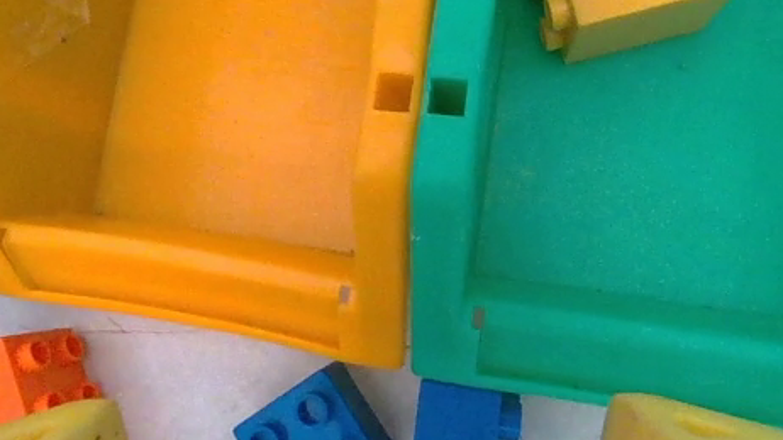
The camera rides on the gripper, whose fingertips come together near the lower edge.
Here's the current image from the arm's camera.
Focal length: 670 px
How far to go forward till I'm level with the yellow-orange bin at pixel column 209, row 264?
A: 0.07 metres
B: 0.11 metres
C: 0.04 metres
A
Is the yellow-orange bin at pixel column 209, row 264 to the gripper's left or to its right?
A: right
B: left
B
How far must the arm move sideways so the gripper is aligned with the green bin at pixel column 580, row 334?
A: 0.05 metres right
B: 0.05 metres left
A
